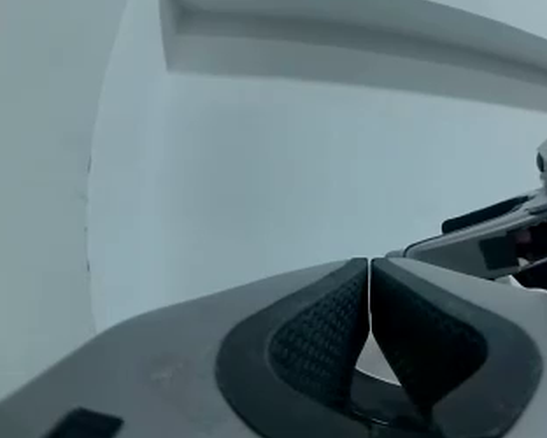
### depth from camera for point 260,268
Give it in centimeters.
Looks like 56.3 cm.

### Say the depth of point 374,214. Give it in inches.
21.2 in.

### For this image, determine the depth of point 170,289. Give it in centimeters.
The depth is 57.7 cm.

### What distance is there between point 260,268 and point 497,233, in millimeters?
Approximately 474 mm.

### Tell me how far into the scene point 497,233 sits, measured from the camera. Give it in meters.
The camera is 0.121 m from point 497,233.

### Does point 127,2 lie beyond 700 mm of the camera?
no

